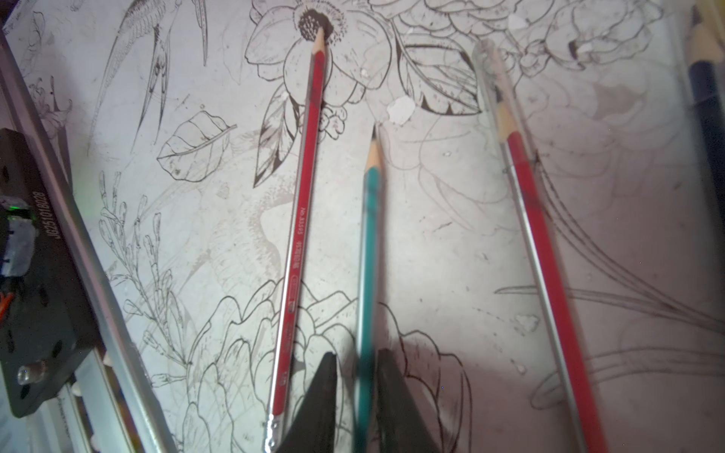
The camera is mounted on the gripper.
Prompt: Within 45 mm, is the end effector aimed at the teal pencil near (374, 170)? True or false?
Response: False

Prompt: Which direction, left or right, aligns the end effector with the red pencil near (306, 167)?
Response: Left

Prompt: How big a vertical shift, in the gripper's own frame, aims the gripper at the red pencil near (306, 167) (mm)?
Response: Up: 57 mm

Prompt: depth from camera for the red pencil near (306, 167)
(in mm)
Response: ~115 mm

